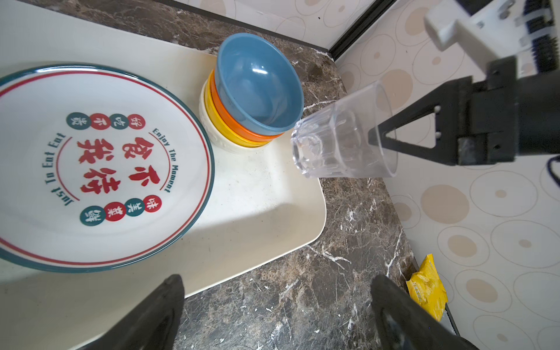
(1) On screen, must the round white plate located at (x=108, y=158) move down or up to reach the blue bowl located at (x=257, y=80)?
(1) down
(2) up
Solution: 2
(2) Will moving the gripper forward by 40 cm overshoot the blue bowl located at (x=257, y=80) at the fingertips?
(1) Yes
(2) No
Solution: 1
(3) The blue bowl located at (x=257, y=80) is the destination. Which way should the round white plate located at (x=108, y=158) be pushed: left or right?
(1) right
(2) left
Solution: 1
